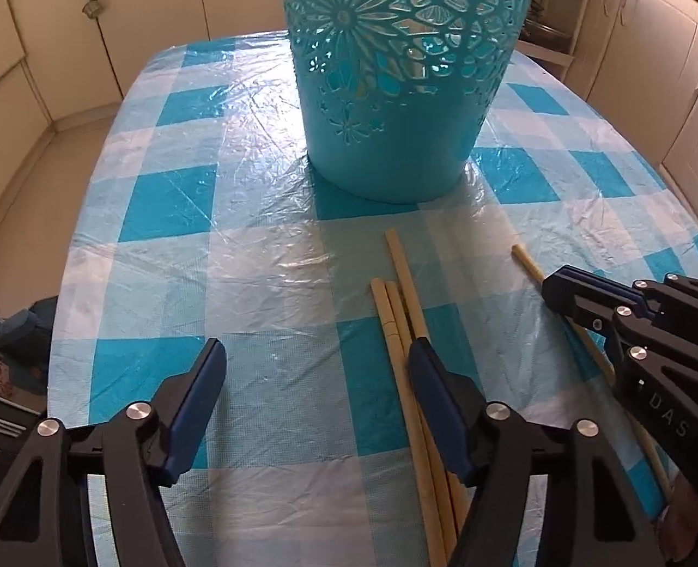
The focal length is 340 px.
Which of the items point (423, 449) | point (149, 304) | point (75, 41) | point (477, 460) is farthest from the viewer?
point (75, 41)

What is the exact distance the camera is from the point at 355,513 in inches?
3.93

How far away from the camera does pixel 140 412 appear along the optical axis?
0.220 feet

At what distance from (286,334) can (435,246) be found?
85 millimetres

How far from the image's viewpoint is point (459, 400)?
84 mm

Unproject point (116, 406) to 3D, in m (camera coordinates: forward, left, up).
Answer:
(0.109, 0.095, -0.054)

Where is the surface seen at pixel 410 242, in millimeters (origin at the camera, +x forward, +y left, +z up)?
(165, -31, 20)

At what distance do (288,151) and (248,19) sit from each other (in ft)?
3.007

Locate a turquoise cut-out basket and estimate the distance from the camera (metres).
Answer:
(399, 122), 0.130 metres

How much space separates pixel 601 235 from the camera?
179 millimetres

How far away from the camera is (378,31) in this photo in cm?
9.3

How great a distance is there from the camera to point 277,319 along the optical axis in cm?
13.9

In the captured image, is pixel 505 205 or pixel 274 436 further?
pixel 505 205

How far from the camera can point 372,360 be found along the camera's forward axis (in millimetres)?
132

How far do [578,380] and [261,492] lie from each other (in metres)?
0.146

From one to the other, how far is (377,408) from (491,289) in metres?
0.079

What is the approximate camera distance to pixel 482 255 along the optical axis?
164 mm

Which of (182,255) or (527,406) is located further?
(182,255)

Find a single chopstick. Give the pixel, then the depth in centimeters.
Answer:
[527,261], 16.2 centimeters
